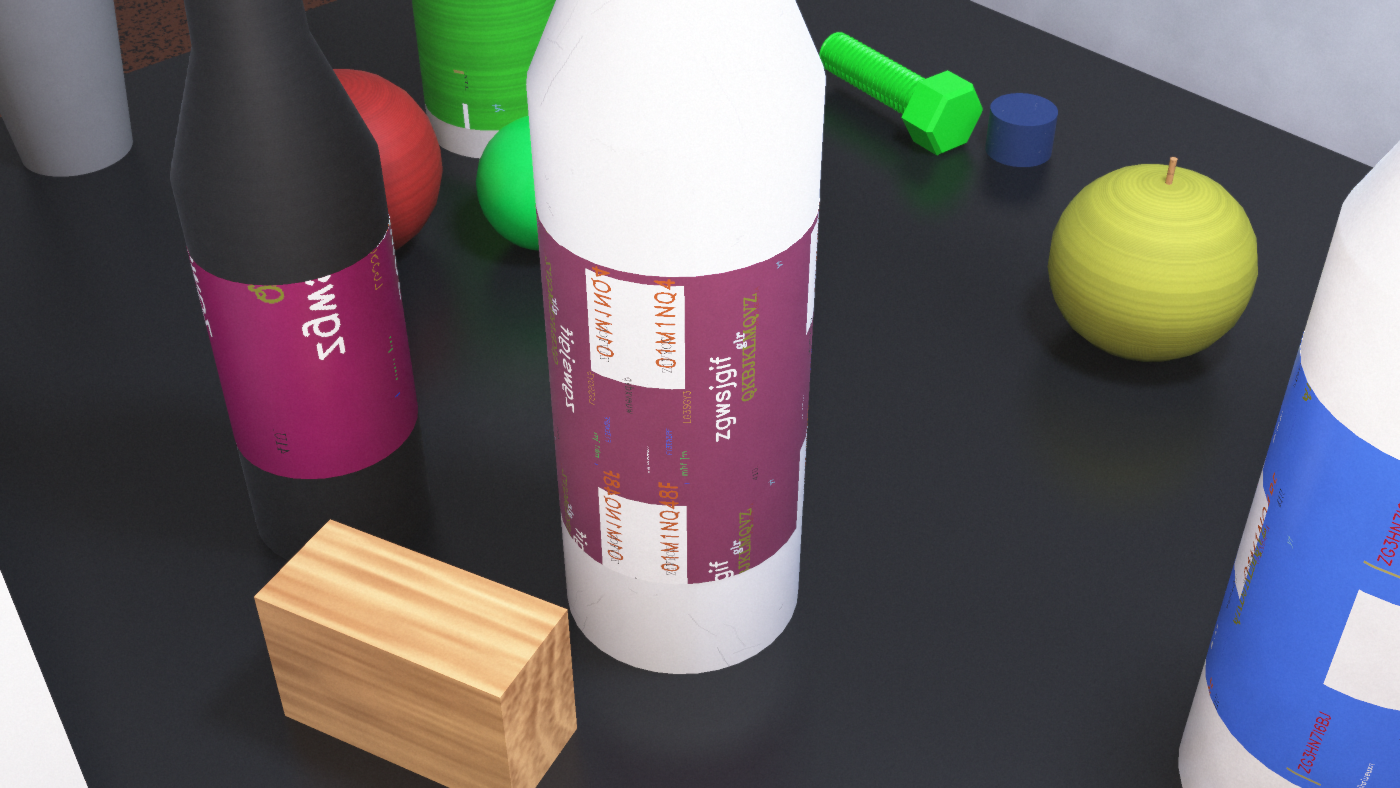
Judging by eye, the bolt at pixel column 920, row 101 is 72 cm from the camera.
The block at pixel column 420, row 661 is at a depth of 42 cm.
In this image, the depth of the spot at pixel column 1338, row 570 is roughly 36 cm.
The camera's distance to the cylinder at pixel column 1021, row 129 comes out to 71 cm.
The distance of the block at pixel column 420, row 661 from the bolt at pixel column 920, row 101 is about 40 cm.
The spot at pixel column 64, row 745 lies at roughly 32 cm from the camera.
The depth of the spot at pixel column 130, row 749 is 47 cm.
